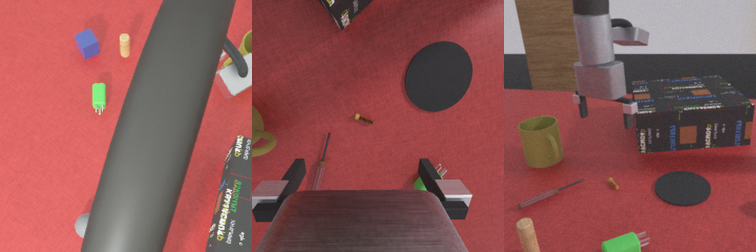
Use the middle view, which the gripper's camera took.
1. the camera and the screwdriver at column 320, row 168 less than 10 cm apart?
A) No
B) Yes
A) No
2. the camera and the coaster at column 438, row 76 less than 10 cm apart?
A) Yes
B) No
B) No
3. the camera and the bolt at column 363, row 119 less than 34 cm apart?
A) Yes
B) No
A) Yes
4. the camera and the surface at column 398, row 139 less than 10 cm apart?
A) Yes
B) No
B) No
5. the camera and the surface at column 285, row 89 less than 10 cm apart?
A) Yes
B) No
B) No
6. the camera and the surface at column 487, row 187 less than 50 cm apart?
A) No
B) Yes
B) Yes
